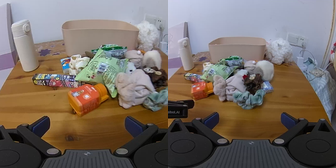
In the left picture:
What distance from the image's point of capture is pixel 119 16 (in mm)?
564

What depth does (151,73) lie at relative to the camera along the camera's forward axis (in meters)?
0.243

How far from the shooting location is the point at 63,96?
0.944 ft

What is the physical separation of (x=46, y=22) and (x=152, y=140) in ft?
2.214

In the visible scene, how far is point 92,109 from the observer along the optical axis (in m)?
0.248

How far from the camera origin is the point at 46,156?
0.056m

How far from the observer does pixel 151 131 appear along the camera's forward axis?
7.6 centimetres

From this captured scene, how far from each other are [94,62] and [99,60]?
0.015 m

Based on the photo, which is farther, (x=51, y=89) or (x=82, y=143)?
(x=51, y=89)

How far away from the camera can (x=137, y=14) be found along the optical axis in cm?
55.2

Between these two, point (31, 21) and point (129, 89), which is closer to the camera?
point (129, 89)

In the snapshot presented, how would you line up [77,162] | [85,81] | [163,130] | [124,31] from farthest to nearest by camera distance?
[124,31], [85,81], [163,130], [77,162]

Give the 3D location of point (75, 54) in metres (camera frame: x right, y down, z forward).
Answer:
(-0.031, -0.110, 0.420)

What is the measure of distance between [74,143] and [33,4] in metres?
0.661

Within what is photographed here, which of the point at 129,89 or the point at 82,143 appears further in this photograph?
the point at 129,89

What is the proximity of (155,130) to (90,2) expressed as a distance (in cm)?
64.1

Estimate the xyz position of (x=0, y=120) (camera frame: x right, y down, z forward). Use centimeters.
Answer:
(-21.1, 8.7, 23.0)

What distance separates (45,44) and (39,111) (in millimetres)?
450

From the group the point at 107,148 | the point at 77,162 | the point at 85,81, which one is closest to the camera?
the point at 77,162

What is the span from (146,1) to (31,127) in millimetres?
787

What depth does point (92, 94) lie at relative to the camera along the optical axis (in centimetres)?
24.1

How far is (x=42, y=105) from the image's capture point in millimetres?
269

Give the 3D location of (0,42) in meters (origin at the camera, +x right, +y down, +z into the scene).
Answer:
(-0.469, -0.238, 0.499)
